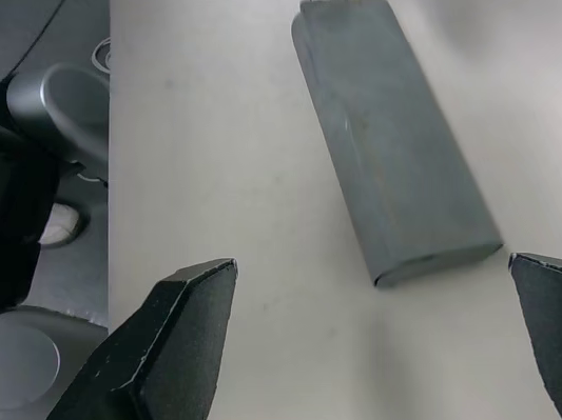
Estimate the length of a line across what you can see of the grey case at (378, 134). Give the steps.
Real size ≈ 5.5 cm
Edges: (329, 151), (440, 114)
Size in the image = √((440 − 329)² + (151 − 114)²) = 117 px
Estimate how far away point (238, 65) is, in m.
0.229
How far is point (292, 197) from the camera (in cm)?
19.4
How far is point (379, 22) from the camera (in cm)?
21.5
